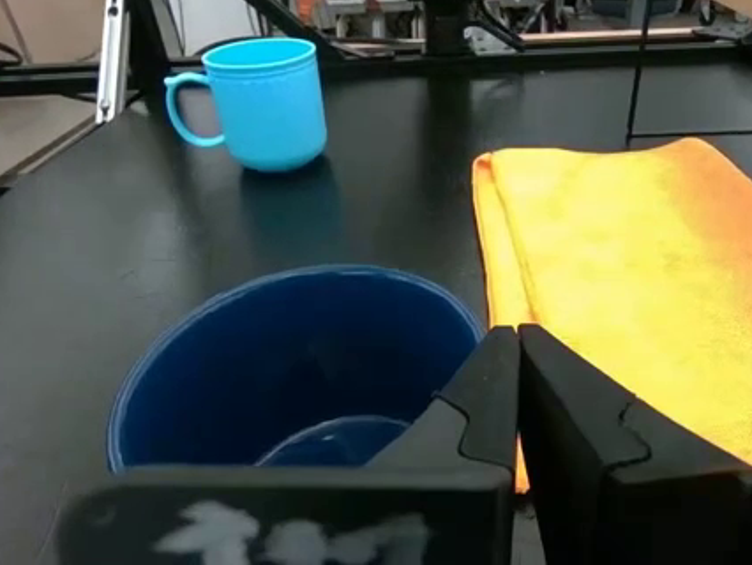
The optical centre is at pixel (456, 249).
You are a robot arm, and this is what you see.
Measured from the gripper fingertips, where does the light-blue mug sit? Use centimeters and the camera axes x right, y down, z forward, and give x, y, z.
=> [-16.1, -14.6, 31.8]
